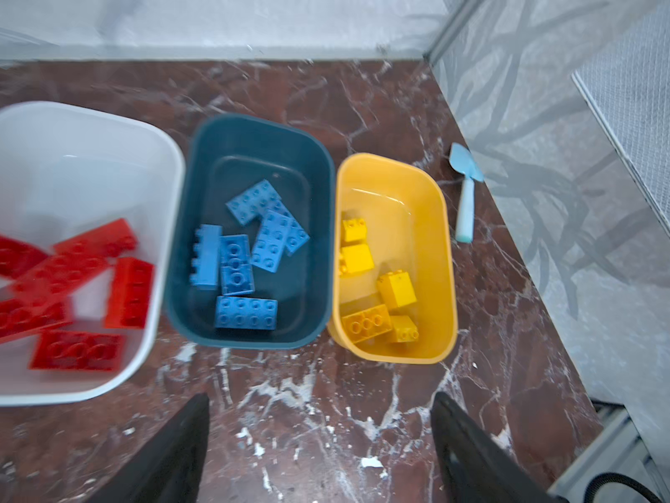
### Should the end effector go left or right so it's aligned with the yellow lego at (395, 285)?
right

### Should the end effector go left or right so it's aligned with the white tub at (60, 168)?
left

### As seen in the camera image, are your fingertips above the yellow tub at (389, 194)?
no

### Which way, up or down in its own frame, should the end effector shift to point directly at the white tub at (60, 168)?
up

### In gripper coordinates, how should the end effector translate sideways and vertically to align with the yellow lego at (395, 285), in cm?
right: 10.3 cm, down: 11.7 cm

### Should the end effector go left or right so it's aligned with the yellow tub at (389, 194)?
right

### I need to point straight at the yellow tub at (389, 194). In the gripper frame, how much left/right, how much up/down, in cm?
right: 11.6 cm, down: 3.8 cm

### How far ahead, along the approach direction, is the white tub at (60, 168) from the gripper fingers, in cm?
25.4 cm

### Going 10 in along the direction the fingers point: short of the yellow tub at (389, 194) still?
yes

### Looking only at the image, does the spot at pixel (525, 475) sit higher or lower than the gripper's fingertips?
lower

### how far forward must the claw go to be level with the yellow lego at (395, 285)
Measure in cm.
24.9 cm

